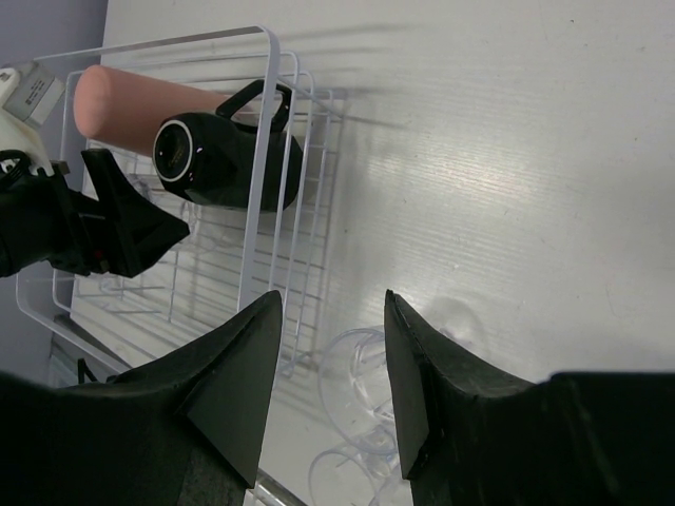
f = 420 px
To get the rack at (x=176, y=305) centred in the shot as soon as possible, should the camera turn right or left?
left
Should someone who says the black mug at (x=203, y=153) appears left of the gripper in the wrist camera view be corrected?
no
If the next step is backing off from the black mug at (x=203, y=153), which way, right or left in the camera image, should the gripper head?
right
